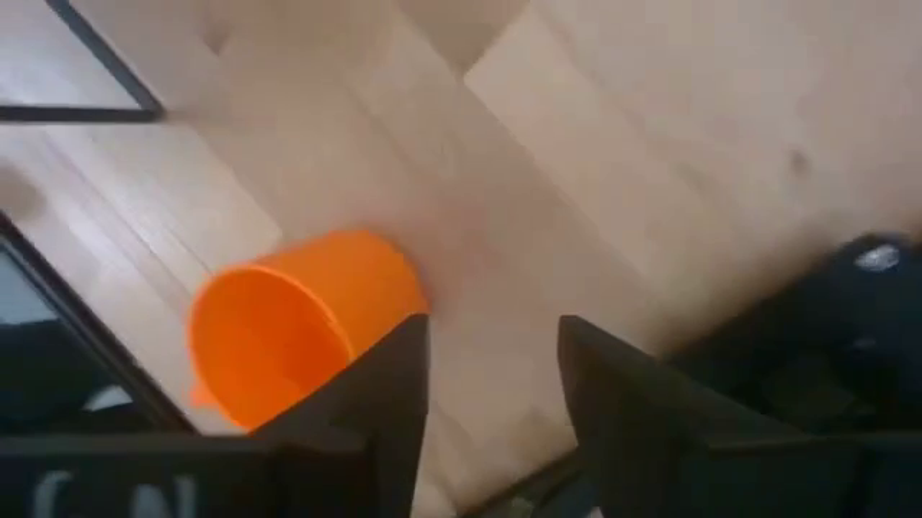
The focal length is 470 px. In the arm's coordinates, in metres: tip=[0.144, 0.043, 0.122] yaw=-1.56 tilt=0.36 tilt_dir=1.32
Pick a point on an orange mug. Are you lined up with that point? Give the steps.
Orange mug: at (296, 338)
Spot straight below the gripper: (574, 228)
Error right in the image ≈ -0.148 m
Error up in the image ≈ -0.068 m
Image right, in the arm's axes = (cos(yaw), sin(yaw)) = (cos(-1.56), sin(-1.56)) = (0.011, -1.000)
Image up, in the arm's axes = (-sin(yaw), cos(yaw)) = (1.000, 0.011)
Move = error right × image right + error up × image up = -0.148 × (0.011, -1.000) + (-0.068) × (1.000, 0.011) = (-0.070, 0.147) m
Goal = tip + move = (0.144, 0.043) + (-0.070, 0.147) = (0.074, 0.190) m
Length of the move = √((-0.070)² + 0.147²) = 0.163 m
Lined up (within 0.02 m)? 0.163 ≥ 0.02, so no
